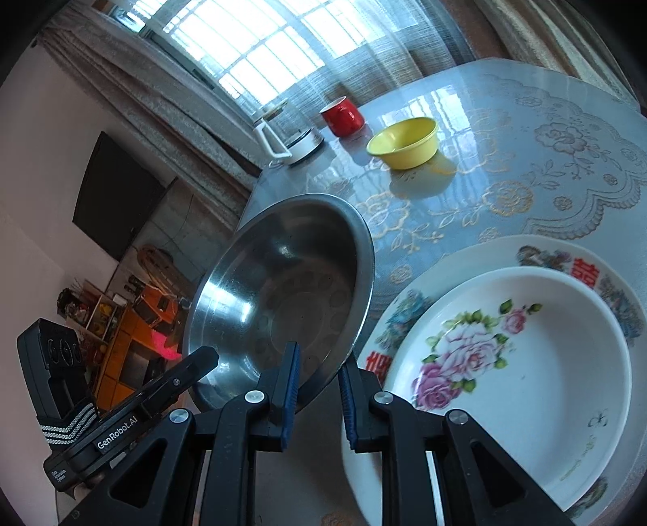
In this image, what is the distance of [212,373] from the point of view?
176mm

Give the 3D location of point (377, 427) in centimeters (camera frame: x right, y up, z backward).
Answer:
(1.9, -4.6, -6.9)

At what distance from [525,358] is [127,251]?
220.1 centimetres

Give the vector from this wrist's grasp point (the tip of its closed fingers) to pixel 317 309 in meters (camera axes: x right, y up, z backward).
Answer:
(-0.001, 0.017, -0.060)

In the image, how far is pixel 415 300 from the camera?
5.77 inches

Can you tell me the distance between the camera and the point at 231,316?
0.220 metres

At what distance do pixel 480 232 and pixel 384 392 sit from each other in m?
0.181

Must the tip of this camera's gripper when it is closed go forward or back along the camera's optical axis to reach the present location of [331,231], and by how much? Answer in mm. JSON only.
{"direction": "forward", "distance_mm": 45}

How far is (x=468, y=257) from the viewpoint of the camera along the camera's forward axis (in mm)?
134

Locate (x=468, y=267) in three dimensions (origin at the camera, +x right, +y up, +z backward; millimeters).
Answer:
(93, 10, -133)

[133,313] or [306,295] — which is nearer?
[306,295]

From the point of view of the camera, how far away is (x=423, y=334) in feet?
0.429

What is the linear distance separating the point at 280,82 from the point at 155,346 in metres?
2.597

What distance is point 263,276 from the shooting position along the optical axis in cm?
22.1

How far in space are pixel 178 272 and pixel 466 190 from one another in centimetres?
190.2

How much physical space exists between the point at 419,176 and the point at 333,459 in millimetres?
318

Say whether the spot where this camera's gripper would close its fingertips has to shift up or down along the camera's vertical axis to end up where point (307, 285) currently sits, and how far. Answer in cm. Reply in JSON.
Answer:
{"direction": "up", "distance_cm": 3.5}

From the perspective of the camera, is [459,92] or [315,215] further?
[459,92]

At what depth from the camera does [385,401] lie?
0.076 metres

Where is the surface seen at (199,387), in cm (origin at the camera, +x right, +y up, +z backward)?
(-8.6, -7.6, -15.6)

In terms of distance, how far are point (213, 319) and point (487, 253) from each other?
224 millimetres

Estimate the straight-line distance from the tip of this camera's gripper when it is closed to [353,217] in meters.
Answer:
0.079

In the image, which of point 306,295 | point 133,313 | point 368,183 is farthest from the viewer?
point 133,313

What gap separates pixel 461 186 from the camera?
22.6 cm

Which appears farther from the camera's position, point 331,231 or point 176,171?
point 176,171

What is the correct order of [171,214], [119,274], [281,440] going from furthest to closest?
[119,274], [171,214], [281,440]

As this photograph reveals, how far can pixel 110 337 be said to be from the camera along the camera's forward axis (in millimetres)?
1950
